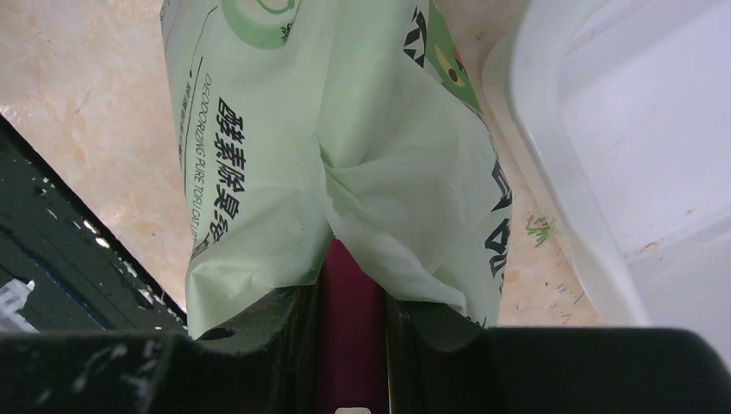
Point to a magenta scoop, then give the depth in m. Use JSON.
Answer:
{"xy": [346, 362], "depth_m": 0.106}

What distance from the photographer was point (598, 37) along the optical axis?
10.45 inches

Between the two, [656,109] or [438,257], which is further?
[656,109]

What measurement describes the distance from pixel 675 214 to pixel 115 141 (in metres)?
0.469

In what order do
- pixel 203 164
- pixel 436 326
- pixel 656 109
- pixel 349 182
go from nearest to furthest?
pixel 436 326
pixel 349 182
pixel 203 164
pixel 656 109

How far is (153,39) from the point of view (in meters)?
0.264

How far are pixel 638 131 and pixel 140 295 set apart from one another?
0.448 m

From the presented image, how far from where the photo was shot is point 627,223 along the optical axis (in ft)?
1.055

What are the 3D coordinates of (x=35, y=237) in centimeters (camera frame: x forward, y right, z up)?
(31.4, -28.2, -2.4)

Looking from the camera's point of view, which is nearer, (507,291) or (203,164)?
(203,164)

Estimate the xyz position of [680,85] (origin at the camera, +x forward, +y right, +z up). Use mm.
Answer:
(280, 239, 94)

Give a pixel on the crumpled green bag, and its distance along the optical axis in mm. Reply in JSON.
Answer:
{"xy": [328, 129], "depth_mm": 98}

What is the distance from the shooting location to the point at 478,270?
4.94 inches

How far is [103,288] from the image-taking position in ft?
1.096

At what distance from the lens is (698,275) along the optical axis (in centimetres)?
32.3

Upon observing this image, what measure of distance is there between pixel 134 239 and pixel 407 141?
0.991 ft

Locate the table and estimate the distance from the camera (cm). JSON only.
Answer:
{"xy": [78, 129], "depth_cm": 28.6}

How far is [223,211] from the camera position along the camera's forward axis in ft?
0.435

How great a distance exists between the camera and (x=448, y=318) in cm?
8.4

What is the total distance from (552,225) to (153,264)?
0.351 m
